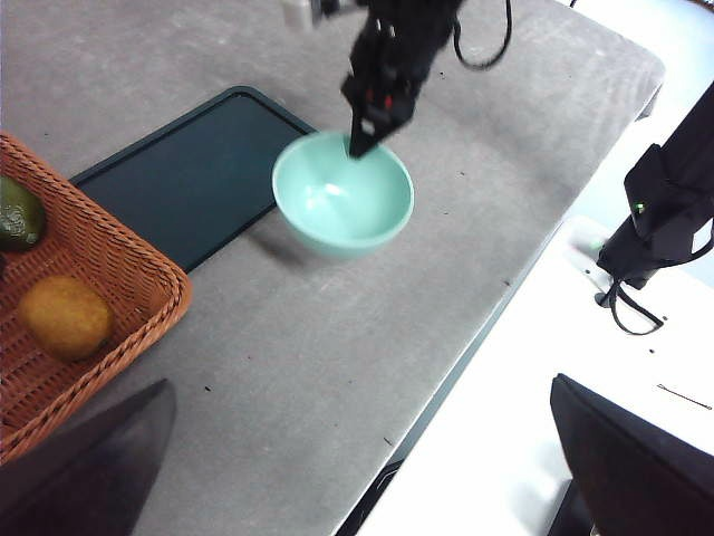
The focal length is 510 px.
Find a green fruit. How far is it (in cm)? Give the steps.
Location: (19, 213)
Opposite edges: (23, 185), (23, 250)
Span in the image = 250 - 185 = 65 px
Actual span ≈ 5.6 cm
Depth = focal length * actual span / span in the image = 510 * 5.6 / 65 = 43.9 cm
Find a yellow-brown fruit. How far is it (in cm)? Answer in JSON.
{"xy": [65, 317], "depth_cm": 38.4}
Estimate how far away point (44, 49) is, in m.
0.63
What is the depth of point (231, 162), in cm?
56.9
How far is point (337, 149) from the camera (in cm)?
50.4
